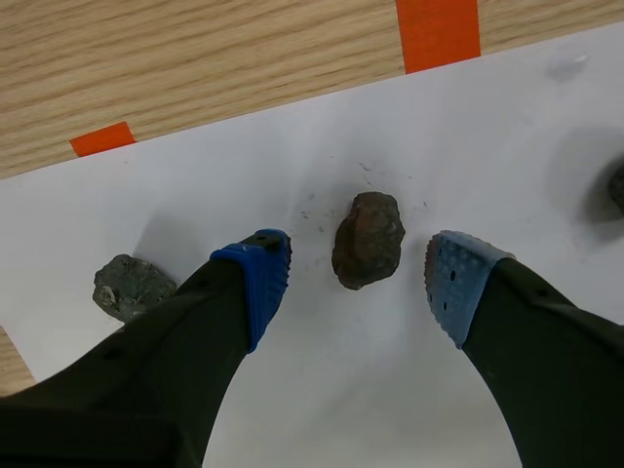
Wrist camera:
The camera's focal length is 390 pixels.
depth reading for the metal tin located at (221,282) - not in frame
